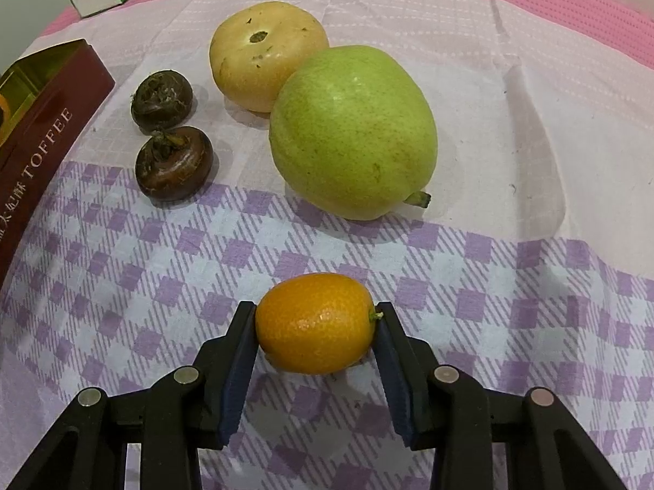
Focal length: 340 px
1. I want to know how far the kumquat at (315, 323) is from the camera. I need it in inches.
3.9 in or so.
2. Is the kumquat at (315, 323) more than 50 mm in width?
no
